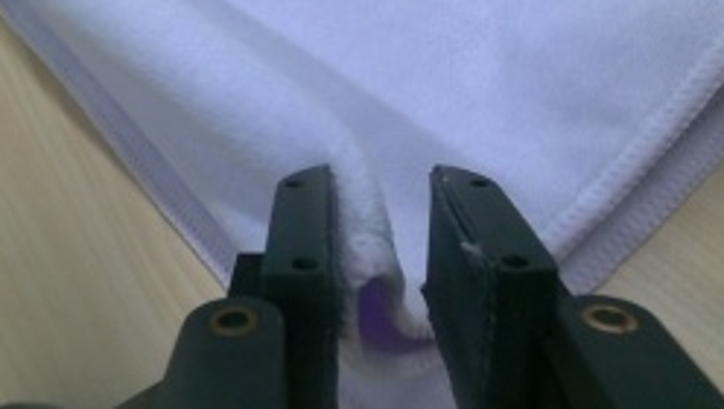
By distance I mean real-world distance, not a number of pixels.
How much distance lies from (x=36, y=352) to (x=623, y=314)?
0.168 metres

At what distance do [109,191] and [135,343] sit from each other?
0.186 feet

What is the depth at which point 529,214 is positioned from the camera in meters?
0.155

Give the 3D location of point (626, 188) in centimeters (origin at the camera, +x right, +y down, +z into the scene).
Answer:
(6.1, -0.4, 15.0)

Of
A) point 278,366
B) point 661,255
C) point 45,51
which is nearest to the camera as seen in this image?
point 278,366

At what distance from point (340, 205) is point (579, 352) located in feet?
0.169

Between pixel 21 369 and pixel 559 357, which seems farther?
pixel 21 369

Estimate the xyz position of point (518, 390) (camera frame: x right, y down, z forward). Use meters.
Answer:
(0.019, 0.022, 0.078)

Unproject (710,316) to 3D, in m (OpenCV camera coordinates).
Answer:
(0.077, 0.025, 0.146)

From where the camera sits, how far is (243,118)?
13.0cm

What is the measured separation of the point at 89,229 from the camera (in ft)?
0.654

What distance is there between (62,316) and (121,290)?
20mm

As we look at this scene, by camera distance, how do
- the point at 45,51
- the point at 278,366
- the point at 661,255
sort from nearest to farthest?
1. the point at 278,366
2. the point at 661,255
3. the point at 45,51

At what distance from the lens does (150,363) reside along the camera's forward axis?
6.74 inches

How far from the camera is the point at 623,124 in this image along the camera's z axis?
0.163 metres

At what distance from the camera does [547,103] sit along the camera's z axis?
0.570 feet

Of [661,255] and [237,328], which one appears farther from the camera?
[661,255]

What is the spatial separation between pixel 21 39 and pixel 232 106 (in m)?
0.182

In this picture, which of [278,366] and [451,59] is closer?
[278,366]

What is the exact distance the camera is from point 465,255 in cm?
8.2

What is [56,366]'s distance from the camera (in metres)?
0.177

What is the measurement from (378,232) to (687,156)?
96 millimetres

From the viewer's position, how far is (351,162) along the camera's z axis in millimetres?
116
